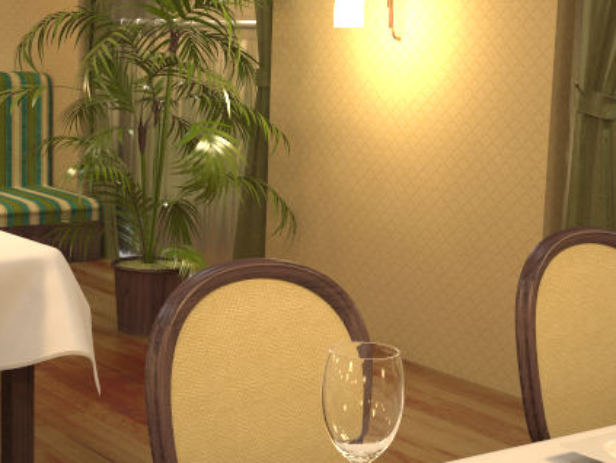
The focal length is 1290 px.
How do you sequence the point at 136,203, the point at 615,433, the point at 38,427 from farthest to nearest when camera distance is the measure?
the point at 136,203 → the point at 38,427 → the point at 615,433

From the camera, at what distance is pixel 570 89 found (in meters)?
4.65

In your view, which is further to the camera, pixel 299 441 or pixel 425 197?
pixel 425 197

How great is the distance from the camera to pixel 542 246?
2.42 m

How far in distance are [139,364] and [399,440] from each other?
1243 millimetres

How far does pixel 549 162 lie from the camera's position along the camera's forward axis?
4637mm

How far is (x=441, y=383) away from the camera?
195 inches

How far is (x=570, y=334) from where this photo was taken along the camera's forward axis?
2.42 meters

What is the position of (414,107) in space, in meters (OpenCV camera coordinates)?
(0.41, -0.49, 5.14)

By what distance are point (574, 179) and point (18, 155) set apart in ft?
12.9

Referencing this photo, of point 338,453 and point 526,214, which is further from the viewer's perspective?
point 526,214

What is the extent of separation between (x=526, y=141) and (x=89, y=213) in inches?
124

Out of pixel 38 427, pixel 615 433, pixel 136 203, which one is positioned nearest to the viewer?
pixel 615 433

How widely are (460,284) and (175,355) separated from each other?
3.19 m

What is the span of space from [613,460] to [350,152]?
383 centimetres

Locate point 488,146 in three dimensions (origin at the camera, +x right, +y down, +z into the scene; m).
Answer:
(0.66, -0.31, 4.84)

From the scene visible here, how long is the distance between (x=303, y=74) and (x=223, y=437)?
387 centimetres

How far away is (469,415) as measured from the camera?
4.55 meters

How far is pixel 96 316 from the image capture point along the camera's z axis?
581 centimetres

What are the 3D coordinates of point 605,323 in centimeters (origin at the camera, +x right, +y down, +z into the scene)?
(55, 17, 248)

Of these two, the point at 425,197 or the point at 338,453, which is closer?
the point at 338,453

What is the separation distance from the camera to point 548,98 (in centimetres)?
461

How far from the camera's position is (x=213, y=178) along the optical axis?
5.28m
